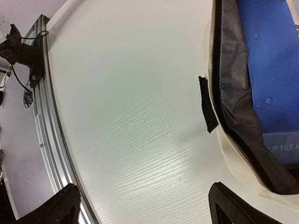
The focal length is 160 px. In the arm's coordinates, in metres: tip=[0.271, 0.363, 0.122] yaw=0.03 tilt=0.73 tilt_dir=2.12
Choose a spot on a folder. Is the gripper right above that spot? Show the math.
Folder: at (268, 70)
Going straight down, the gripper lands at: (185, 162)
Error right in the image ≈ 0.116 m
Error up in the image ≈ 0.108 m
Image right, in the arm's axes = (cos(yaw), sin(yaw)) = (cos(0.03), sin(0.03)) = (1.000, 0.030)
Image up, in the arm's axes = (-sin(yaw), cos(yaw)) = (-0.030, 1.000)
Move = error right · image right + error up · image up = 0.116 · (1.000, 0.030) + 0.108 · (-0.030, 1.000) = (0.113, 0.111) m
Goal = tip + move = (0.271, 0.363) + (0.113, 0.111) = (0.384, 0.474) m
Distance to move = √(0.113² + 0.111²) = 0.158 m
Lined up (within 0.02 m)? 0.158 ≥ 0.02, so no
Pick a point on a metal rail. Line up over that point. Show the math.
Metal rail: at (44, 93)
Going straight down, the gripper lands at: (185, 162)
Error right in the image ≈ -0.340 m
Error up in the image ≈ 0.141 m
Image right, in the arm's axes = (cos(yaw), sin(yaw)) = (cos(0.03), sin(0.03)) = (1.000, 0.030)
Image up, in the arm's axes = (-sin(yaw), cos(yaw)) = (-0.030, 1.000)
Move = error right · image right + error up · image up = -0.340 · (1.000, 0.030) + 0.141 · (-0.030, 1.000) = (-0.344, 0.131) m
Goal = tip + move = (0.271, 0.363) + (-0.344, 0.131) = (-0.073, 0.494) m
Distance to move = √((-0.344)² + 0.131²) = 0.368 m
Lined up already (within 0.02 m)? 0.368 ≥ 0.02, so no
